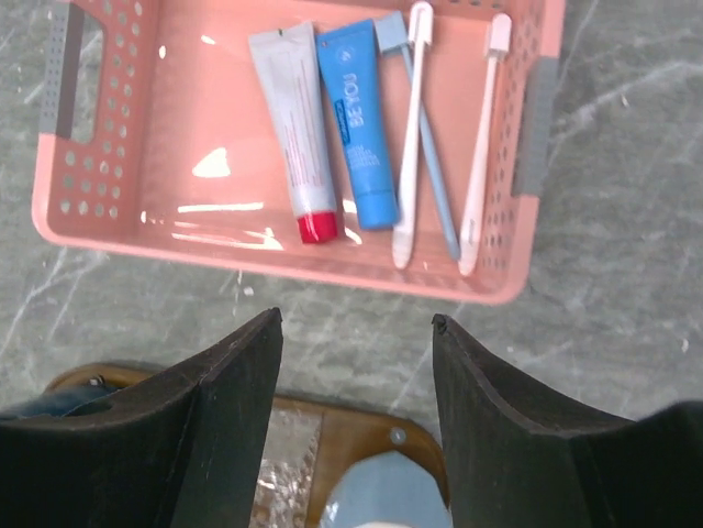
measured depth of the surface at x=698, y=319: 341 mm
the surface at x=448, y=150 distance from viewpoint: 348 mm
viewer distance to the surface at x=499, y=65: 341 mm
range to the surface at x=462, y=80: 346 mm
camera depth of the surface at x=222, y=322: 371 mm
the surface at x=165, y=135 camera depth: 369 mm
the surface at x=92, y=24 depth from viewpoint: 374 mm
